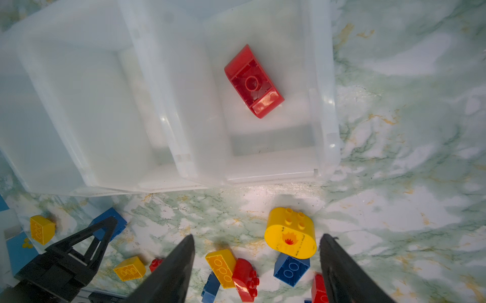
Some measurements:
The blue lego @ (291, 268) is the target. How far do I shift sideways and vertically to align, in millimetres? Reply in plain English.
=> 49 mm to the right and 156 mm down in the tool frame.
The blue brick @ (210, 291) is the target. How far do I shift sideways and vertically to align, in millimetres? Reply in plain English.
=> 74 mm to the left and 233 mm down in the tool frame.
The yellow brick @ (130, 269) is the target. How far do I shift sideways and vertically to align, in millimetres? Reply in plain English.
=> 240 mm to the left and 257 mm down in the tool frame.
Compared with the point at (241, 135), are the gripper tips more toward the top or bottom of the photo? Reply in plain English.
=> The gripper tips are closer to the bottom edge than the point at (241, 135).
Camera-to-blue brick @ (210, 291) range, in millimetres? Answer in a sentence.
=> That's 277 mm.
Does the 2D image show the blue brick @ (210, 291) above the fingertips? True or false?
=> False.
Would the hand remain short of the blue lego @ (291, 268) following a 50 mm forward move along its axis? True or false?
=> True.
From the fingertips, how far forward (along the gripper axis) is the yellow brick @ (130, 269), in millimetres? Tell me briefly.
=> 134 mm forward.
